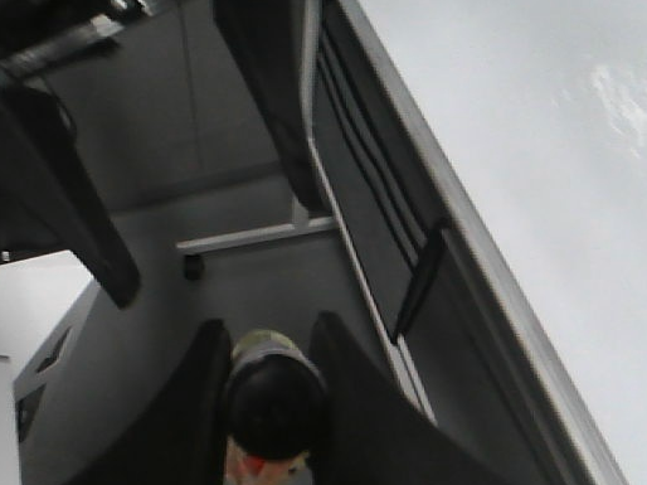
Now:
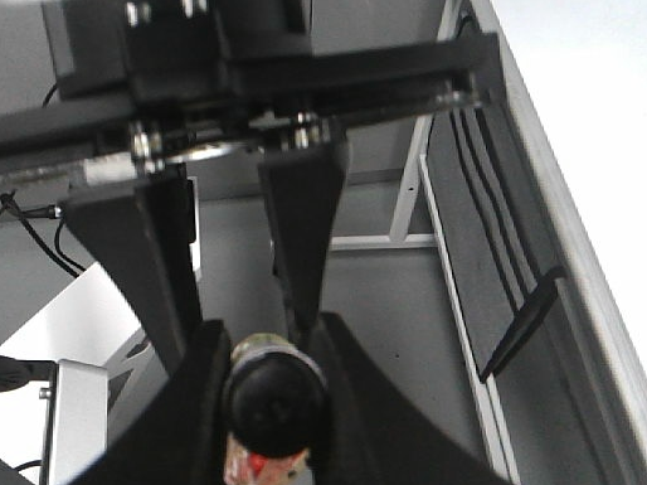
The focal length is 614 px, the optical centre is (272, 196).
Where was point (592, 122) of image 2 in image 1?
[451, 79]
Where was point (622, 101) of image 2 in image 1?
[474, 56]
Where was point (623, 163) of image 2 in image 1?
[481, 110]
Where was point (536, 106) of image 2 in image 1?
[402, 71]
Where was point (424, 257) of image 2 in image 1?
[328, 240]
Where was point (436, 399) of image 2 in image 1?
hidden
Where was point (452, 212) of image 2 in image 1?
[345, 187]
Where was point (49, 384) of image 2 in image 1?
out of view
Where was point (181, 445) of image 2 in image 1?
on the gripper
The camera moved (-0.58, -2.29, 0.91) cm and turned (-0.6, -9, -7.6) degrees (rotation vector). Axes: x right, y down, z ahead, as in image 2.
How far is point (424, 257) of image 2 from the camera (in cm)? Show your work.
In image 1: (328, 240)
Lens distortion: small
Without the rotation = (328, 240) rotated by (0.6, 9, 7.6) degrees = (421, 248)
Disparity in y = 248 - 257 = -9 px, too small to triangulate
Estimated depth ~ 153.6 cm
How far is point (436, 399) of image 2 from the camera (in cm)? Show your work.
In image 1: hidden, so can't triangulate
Estimated depth ~ 131.8 cm
